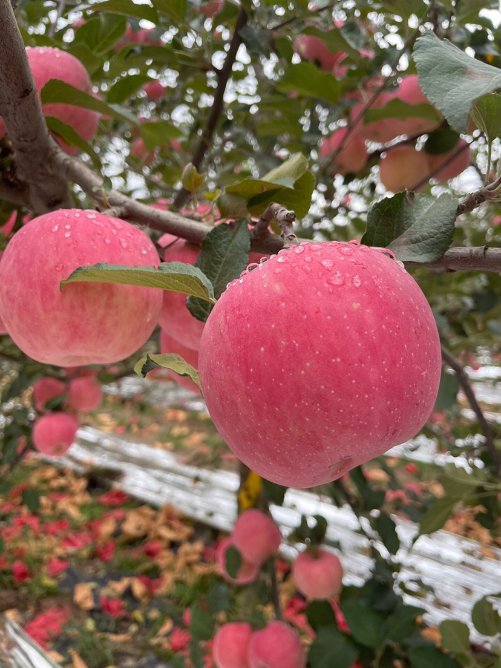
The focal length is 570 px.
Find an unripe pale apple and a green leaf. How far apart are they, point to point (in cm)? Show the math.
Unripe pale apple: pixel (319, 361), depth ≈ 22.3 cm
Green leaf: pixel (149, 278), depth ≈ 23.7 cm
Difference across the image ≈ 7.7 cm
Depth difference = 23.7 − 22.3 = 1.4 cm
Total distance = √(difference across the image² + depth difference²) = √(7.7² + 1.4²) = 7.8 cm
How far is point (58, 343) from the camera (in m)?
0.270
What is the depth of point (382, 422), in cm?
22.7
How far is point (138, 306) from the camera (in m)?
0.273
